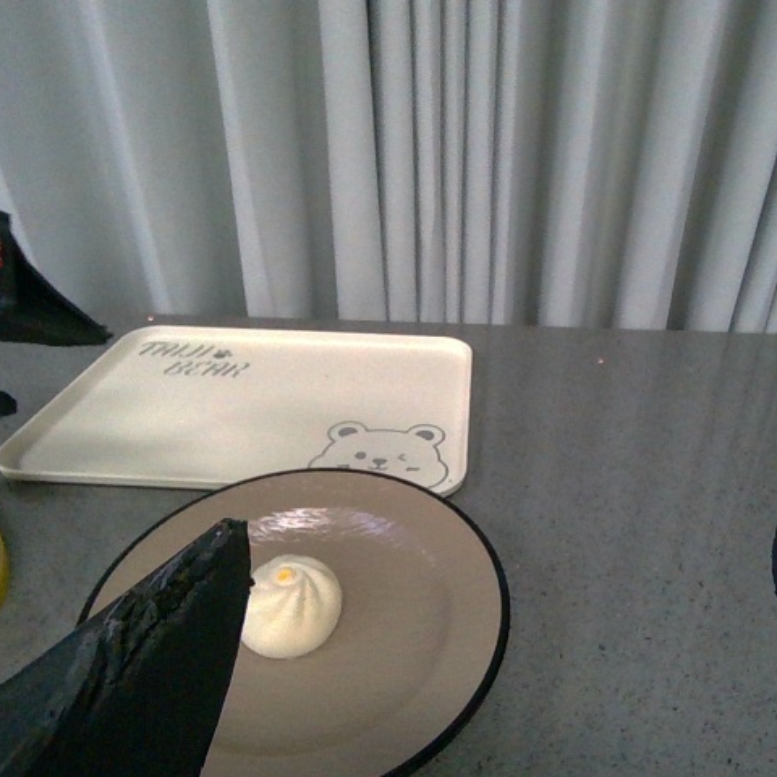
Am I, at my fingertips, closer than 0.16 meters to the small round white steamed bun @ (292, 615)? No
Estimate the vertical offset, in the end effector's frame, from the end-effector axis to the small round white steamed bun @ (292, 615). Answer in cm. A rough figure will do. It's 19 centimeters down in the gripper's frame.
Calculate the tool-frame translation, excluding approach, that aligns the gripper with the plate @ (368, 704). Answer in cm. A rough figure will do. Go 5 centimeters left and 22 centimeters down.
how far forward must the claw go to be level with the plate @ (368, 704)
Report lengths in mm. 124 millimeters more.
